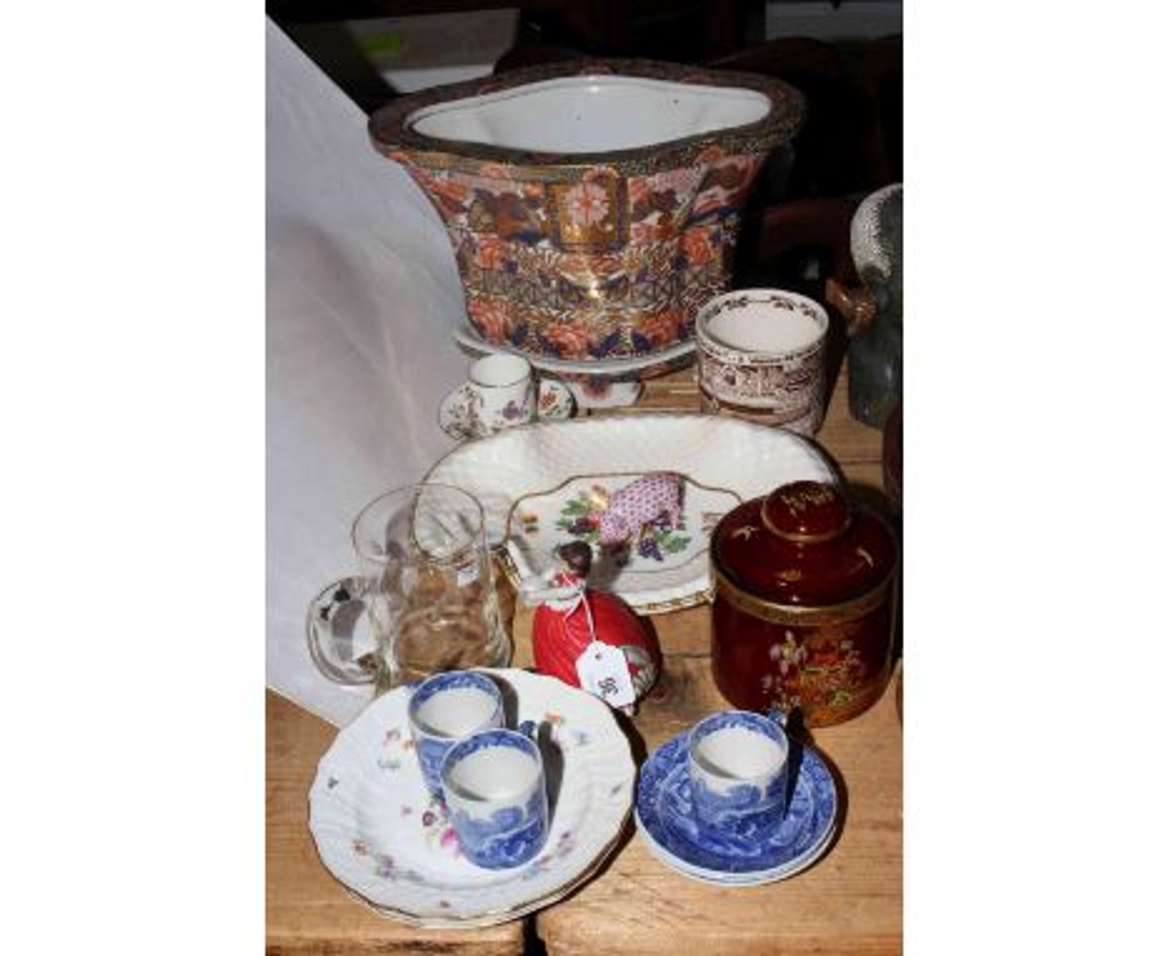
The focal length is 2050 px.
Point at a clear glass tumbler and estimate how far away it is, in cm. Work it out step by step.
Location: (416, 591)
Edge pixels: (379, 691), (456, 489)
Span in the image = sqrt((456 - 379)**2 + (691 - 489)**2) = 216 px
Physical span ~ 13.4 cm
Depth = focal length * physical span / span in the image = 2050 * 13.4 / 216 = 127.2 cm
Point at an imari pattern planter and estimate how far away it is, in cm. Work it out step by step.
Location: (591, 196)
Edge pixels: (436, 206), (791, 136)
Span in the image = sqrt((791 - 436)**2 + (206 - 136)**2) = 362 px
Physical span ~ 26.1 cm
Depth = focal length * physical span / span in the image = 2050 * 26.1 / 362 = 147.8 cm
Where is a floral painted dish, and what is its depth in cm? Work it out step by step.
Location: (626, 454)
Edge pixels: (431, 469), (821, 454)
Span in the image = sqrt((821 - 431)**2 + (469 - 454)**2) = 390 px
Physical span ~ 26.7 cm
Depth = focal length * physical span / span in the image = 2050 * 26.7 / 390 = 140.3 cm
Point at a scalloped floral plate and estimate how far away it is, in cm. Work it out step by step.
Location: (416, 824)
Edge pixels: (316, 842), (634, 774)
Span in the image = sqrt((634 - 316)**2 + (842 - 774)**2) = 325 px
Physical span ~ 17.9 cm
Depth = focal length * physical span / span in the image = 2050 * 17.9 / 325 = 112.9 cm
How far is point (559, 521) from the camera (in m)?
1.372
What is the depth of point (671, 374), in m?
1.530
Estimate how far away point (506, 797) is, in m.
1.085
